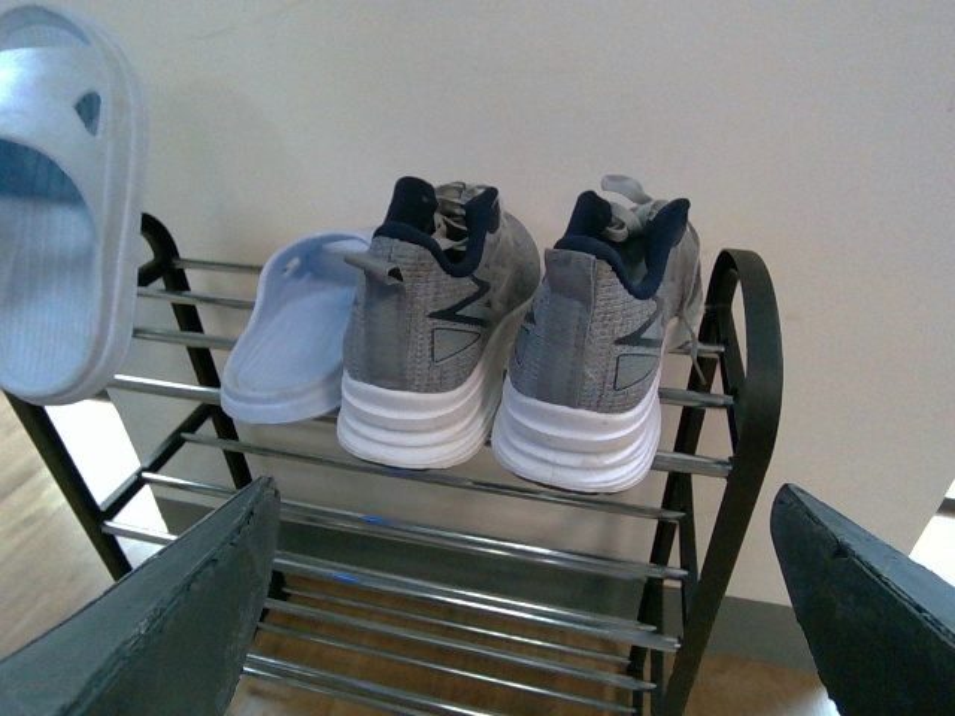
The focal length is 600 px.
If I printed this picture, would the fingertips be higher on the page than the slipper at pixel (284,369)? No
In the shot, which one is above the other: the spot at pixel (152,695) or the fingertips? The fingertips
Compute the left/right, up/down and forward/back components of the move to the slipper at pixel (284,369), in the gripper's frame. Left 123 mm, then down 109 mm, then forward 227 mm
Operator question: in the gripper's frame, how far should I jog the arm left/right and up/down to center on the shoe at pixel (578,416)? Right 37 mm, then down 86 mm
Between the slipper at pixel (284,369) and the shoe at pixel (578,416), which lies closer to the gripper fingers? The shoe
